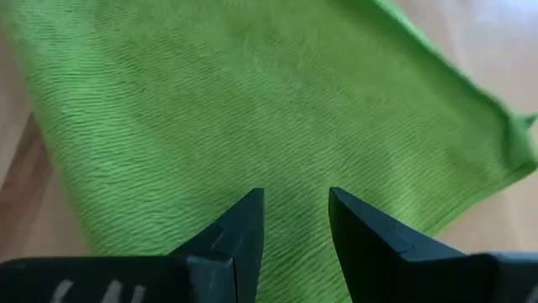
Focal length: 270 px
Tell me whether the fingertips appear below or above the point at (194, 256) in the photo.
above
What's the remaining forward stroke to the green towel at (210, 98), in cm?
3.5
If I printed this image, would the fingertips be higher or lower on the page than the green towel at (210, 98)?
lower
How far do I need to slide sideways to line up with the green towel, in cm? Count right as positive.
-4.1
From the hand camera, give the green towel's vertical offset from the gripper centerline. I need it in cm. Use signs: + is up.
3.4
